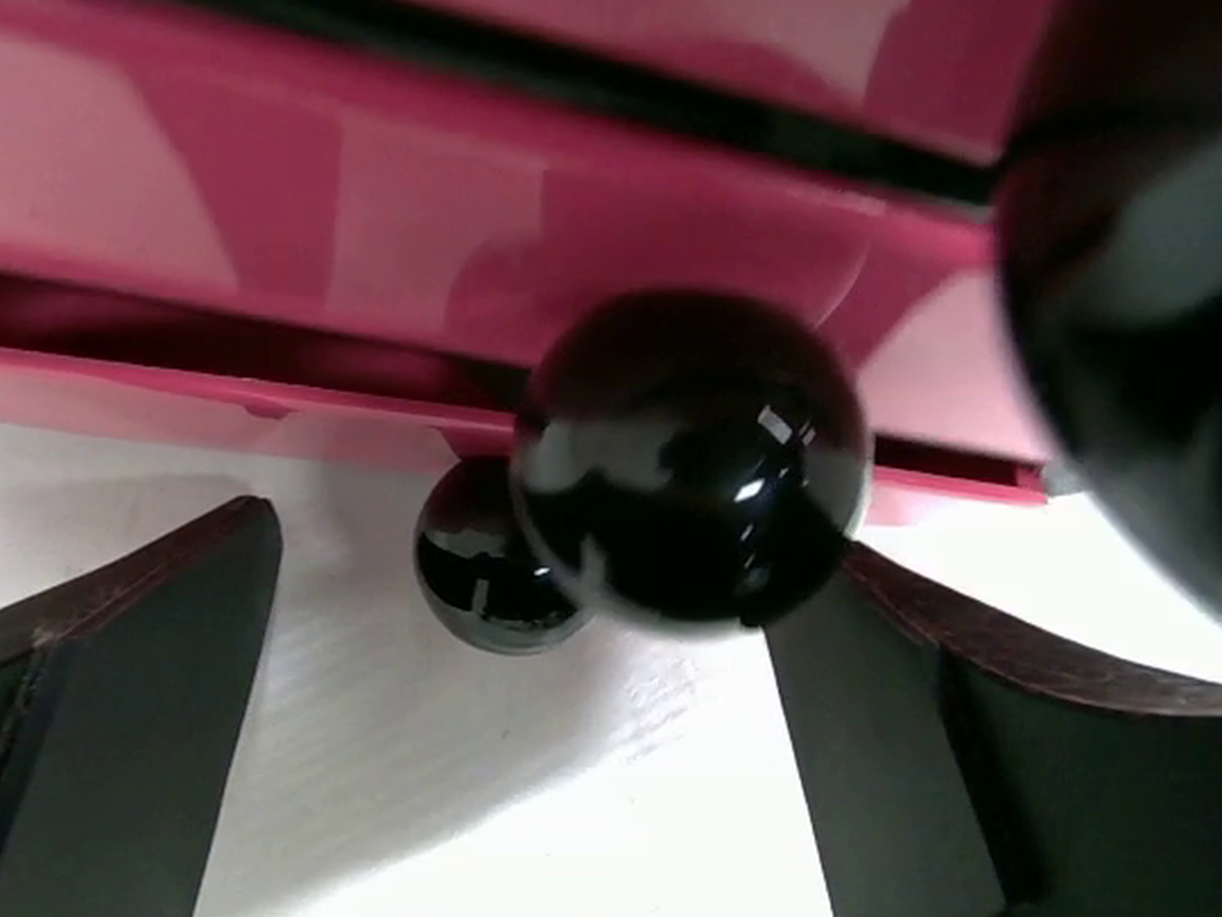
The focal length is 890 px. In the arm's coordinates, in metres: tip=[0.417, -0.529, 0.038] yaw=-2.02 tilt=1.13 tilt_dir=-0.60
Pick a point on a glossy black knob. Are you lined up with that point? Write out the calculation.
Glossy black knob: at (689, 456)
Where the gripper would land if lowered vertically: (512, 514)
Gap right in the picture ≈ -0.009 m, ignoring height (the point only appears right of the landing spot because of the viewpoint)
Gap up in the picture ≈ -0.006 m, ignoring height (the point only appears above the landing spot because of the viewpoint)
Picture right, in the arm's axes = (cos(yaw), sin(yaw)) = (cos(-2.02), sin(-2.02)) = (-0.434, -0.901)
Picture up, in the arm's axes = (-sin(yaw), cos(yaw)) = (0.901, -0.434)
Move = gap right × picture right + gap up × picture up = -0.009 × (-0.434, -0.901) + (-0.006) × (0.901, -0.434) = (-0.002, 0.011) m
Target = tip + move = (0.417, -0.529) + (-0.002, 0.011) = (0.415, -0.518) m
Length of the move = √((-0.002)² + 0.011²) = 0.011 m
Lined up (within 0.02 m)? 0.011 < 0.02, so yes
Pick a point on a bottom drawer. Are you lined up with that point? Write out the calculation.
Bottom drawer: at (155, 372)
Where the gripper would land if lowered vertically: (512, 514)
Gap right in the picture ≈ -0.051 m
Gap up in the picture ≈ 0.009 m
Picture right, in the arm's axes = (cos(yaw), sin(yaw)) = (cos(-2.02), sin(-2.02)) = (-0.434, -0.901)
Picture up, in the arm's axes = (-sin(yaw), cos(yaw)) = (0.901, -0.434)
Move = gap right × picture right + gap up × picture up = -0.051 × (-0.434, -0.901) + 0.009 × (0.901, -0.434) = (0.030, 0.042) m
Target = tip + move = (0.417, -0.529) + (0.030, 0.042) = (0.447, -0.487) m
Length of the move = √(0.030² + 0.042²) = 0.052 m
Lined up (within 0.02 m)? 0.052 ≥ 0.02, so no
